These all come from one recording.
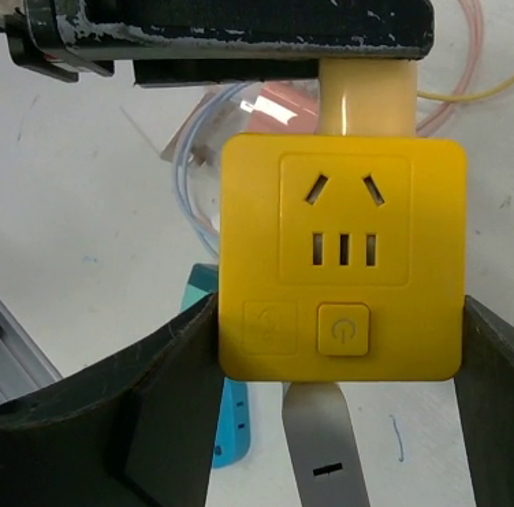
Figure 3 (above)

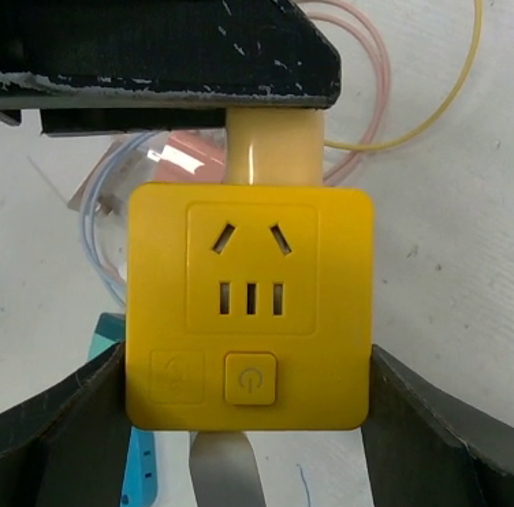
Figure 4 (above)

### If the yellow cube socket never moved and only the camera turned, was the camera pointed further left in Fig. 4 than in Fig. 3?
No.

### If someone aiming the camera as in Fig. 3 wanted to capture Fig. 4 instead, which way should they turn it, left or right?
Right.

